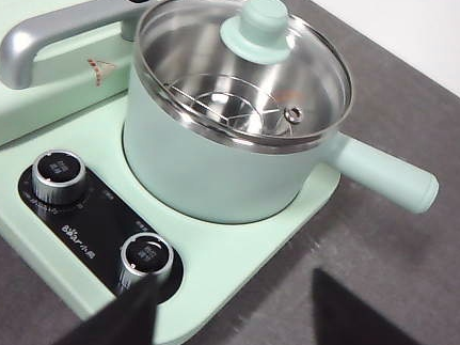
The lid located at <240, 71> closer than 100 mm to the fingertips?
No

